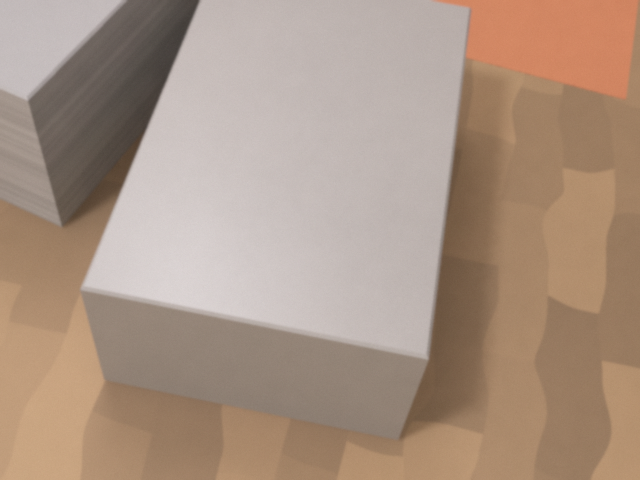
Range to the box at [288, 212]?
=> ~22.8 centimeters
Estimate depth: the surface at [362, 168].
=> ~23.9 centimeters
From the camera's point of view, how much farther is the surface at [634, 238] than the surface at [204, 147]?
=> ~5.7 centimeters
Depth check: which is nearer the camera, the surface at [495, 43] or the surface at [383, 173]?
=> the surface at [383, 173]
Tell me the distance from the viewpoint to the surface at [9, 135].
=> ~25.1 centimeters
distance camera the surface at [69, 297]
=> ~26.5 centimeters
